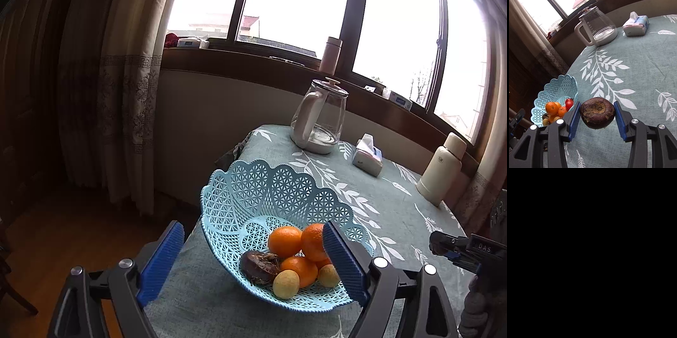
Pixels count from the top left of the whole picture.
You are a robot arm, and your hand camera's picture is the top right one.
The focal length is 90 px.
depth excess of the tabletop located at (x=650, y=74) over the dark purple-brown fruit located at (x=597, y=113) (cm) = 9.1
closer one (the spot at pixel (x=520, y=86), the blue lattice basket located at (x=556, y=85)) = blue lattice basket located at (x=556, y=85)
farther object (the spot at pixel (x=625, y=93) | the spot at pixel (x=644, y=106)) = spot at pixel (x=625, y=93)
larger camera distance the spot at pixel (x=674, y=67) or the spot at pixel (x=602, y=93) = spot at pixel (x=602, y=93)
